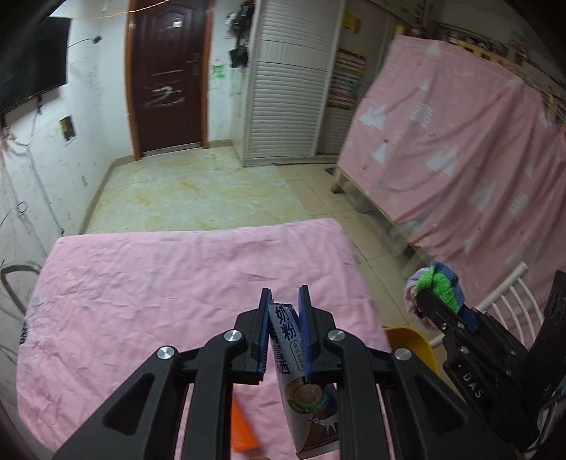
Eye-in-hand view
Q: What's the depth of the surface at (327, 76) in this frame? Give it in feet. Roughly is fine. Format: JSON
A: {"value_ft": 5}
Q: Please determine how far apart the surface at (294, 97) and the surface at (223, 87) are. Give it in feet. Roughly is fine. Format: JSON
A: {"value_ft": 3}
